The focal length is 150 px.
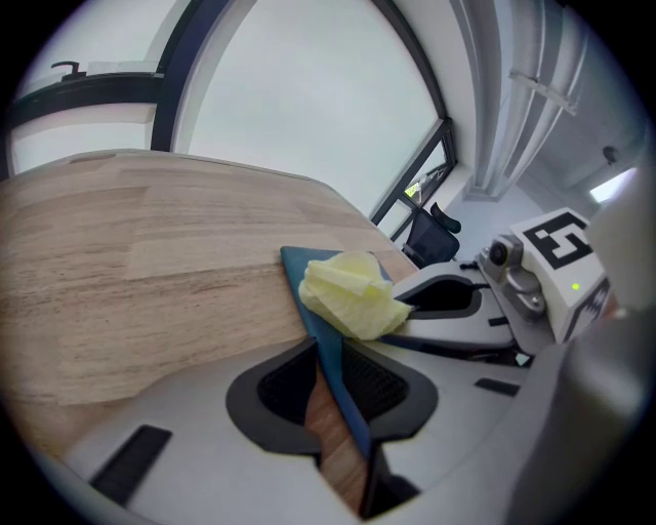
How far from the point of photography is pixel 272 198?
253 millimetres

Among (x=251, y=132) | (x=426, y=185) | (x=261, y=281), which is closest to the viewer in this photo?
(x=261, y=281)

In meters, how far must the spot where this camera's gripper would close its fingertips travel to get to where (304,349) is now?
0.03

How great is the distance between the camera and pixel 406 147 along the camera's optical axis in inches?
41.50

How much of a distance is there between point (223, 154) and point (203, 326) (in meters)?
0.80

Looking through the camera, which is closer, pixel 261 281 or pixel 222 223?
pixel 261 281

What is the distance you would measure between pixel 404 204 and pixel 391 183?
46.8 centimetres

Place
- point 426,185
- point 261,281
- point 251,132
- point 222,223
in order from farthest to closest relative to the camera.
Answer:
point 426,185, point 251,132, point 222,223, point 261,281

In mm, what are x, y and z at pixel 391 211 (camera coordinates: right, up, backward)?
(725, 577, -1644)

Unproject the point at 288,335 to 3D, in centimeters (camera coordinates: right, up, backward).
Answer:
(-2.9, -5.5, -10.7)

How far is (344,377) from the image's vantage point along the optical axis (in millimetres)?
104

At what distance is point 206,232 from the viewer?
132 mm

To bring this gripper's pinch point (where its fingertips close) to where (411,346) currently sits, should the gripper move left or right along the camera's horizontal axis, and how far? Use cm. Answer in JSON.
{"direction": "right", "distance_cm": 5.2}

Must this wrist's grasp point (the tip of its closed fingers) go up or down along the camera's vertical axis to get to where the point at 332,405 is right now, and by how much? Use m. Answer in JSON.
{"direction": "down", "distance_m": 0.044}

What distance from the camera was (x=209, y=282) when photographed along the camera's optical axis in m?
0.10

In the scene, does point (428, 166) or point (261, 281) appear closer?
point (261, 281)

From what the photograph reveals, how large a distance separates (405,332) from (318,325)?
0.209 ft

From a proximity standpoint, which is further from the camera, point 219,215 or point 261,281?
point 219,215

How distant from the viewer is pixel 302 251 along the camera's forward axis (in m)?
0.17

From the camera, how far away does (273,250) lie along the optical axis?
0.16 meters

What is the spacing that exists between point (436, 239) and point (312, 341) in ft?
4.54

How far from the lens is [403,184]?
1.31 meters

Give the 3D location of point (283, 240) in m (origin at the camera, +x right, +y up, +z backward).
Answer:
(-0.054, 0.027, -0.185)

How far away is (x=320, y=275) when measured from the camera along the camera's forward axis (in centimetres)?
11.3

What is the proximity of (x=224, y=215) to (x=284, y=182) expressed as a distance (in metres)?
0.24

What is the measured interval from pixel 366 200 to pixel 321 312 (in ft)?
4.70

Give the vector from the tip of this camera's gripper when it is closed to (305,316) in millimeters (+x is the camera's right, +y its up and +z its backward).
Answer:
(-25, 10, -9)
